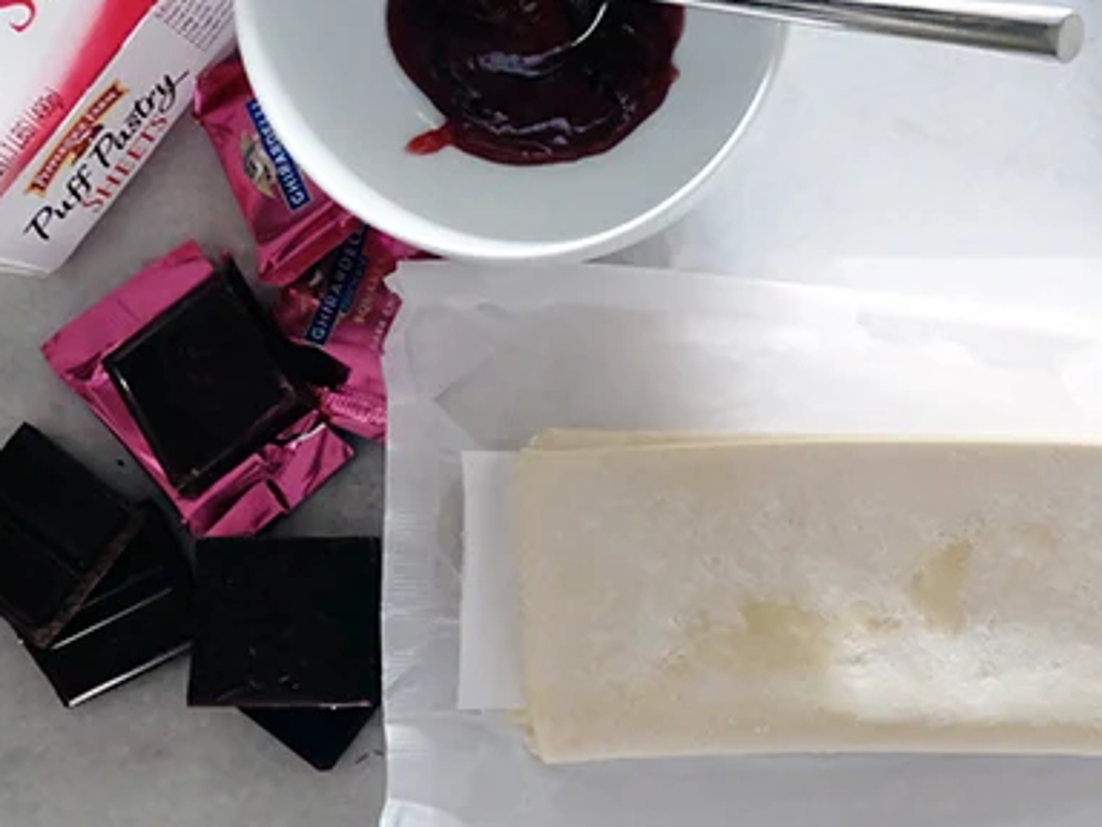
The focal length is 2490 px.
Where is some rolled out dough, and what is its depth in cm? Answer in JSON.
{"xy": [982, 595], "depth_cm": 63.7}
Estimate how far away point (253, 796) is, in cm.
67.1
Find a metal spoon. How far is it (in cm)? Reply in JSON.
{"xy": [830, 10], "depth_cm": 56.9}
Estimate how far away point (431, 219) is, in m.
0.608
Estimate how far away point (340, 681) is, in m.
0.653
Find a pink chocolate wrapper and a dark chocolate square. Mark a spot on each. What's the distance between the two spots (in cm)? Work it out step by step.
Pink chocolate wrapper: pixel (104, 400), depth ≈ 65.9 cm
Dark chocolate square: pixel (208, 383), depth ≈ 64.8 cm
Difference across the image ≈ 3.1 cm
Depth difference = 65.9 − 64.8 = 1.1 cm
Distance = √(difference across the image² + depth difference²) = √(3.1² + 1.1²) = 3.3 cm
